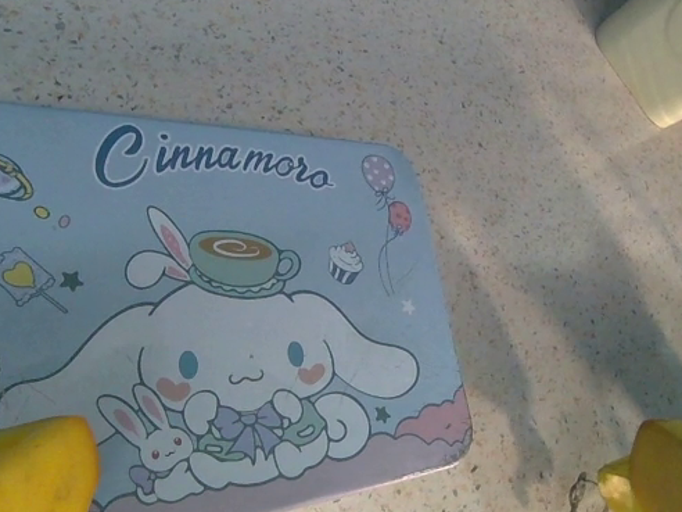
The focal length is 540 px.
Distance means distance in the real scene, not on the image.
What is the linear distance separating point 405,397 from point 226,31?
0.741 feet

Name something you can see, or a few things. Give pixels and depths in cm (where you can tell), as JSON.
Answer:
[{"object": "small ring", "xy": [582, 501]}, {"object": "pastel Cinnamoroll tin", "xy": [187, 251], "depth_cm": 17.1}]

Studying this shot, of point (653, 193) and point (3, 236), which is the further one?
point (653, 193)

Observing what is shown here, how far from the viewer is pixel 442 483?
272 mm

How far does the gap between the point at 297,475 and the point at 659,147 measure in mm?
483

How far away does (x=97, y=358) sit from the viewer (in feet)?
0.490

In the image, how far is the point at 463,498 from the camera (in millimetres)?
275

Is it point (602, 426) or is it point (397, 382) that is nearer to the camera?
point (397, 382)

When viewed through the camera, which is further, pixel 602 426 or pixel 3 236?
pixel 602 426

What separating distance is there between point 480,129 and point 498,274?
0.108 meters

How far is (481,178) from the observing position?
0.362 metres

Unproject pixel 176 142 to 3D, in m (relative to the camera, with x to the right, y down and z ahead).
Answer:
(-0.055, -0.038, 0.181)

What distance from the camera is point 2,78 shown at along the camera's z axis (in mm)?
236

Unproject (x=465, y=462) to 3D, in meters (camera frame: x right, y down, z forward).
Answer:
(0.065, 0.109, 0.283)

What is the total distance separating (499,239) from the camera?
350 mm

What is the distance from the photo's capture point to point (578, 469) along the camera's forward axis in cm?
31.7

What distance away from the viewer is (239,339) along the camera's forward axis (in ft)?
0.556

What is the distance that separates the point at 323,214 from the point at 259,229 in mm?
27
